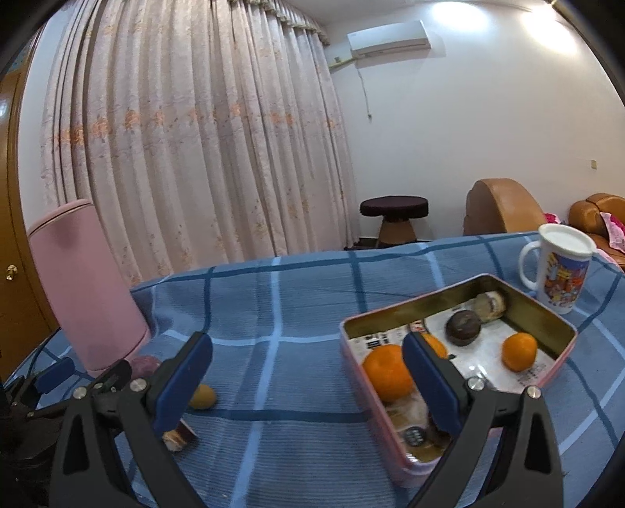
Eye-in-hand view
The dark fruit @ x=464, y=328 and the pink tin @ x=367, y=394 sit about 12.9 centimeters from each other.
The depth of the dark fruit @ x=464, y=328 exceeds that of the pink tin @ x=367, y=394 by 5.2 centimeters.
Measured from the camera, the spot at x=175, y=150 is 97.7 centimeters away.
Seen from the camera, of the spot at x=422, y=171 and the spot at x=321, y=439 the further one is the spot at x=422, y=171.
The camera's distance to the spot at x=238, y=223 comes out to 135.9 centimeters.
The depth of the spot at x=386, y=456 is 11.2 centimeters.
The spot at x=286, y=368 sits 22.2 centimeters from the camera.
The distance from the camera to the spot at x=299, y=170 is 175.9 centimeters.
